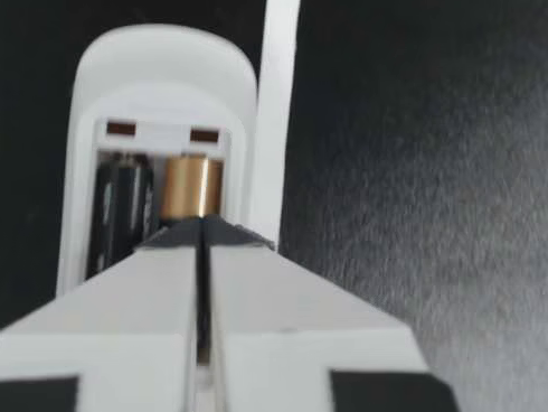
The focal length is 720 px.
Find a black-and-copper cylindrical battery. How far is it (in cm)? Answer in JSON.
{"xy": [124, 177], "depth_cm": 16.9}
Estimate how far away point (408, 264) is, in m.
0.192
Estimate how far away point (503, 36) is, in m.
0.197
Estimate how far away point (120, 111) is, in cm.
17.1
